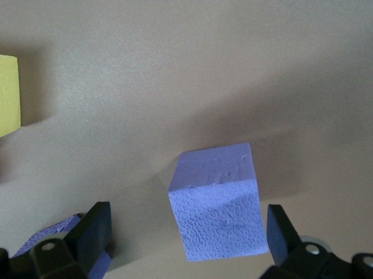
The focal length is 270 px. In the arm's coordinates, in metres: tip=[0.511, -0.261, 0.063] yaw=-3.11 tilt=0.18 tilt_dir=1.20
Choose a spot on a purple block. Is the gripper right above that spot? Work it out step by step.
Purple block: pixel (218, 201)
Going straight down, the gripper lands at: (191, 207)
Offset right in the picture ≈ 0.017 m
Offset up in the picture ≈ 0.004 m
Picture right, in the arm's axes = (cos(yaw), sin(yaw)) = (cos(-3.11), sin(-3.11)) = (-1.000, -0.032)
Picture up, in the arm's axes = (-sin(yaw), cos(yaw)) = (0.032, -1.000)
Move = offset right * picture right + offset up * picture up = 0.017 * (-1.000, -0.032) + 0.004 * (0.032, -1.000) = (-0.017, -0.005) m
Goal = tip + move = (0.511, -0.261) + (-0.017, -0.005) = (0.494, -0.266) m
Distance to move = sqrt((-0.017)^2 + (-0.005)^2) = 0.018 m
Lined up (within 0.02 m)? 0.018 < 0.02, so yes
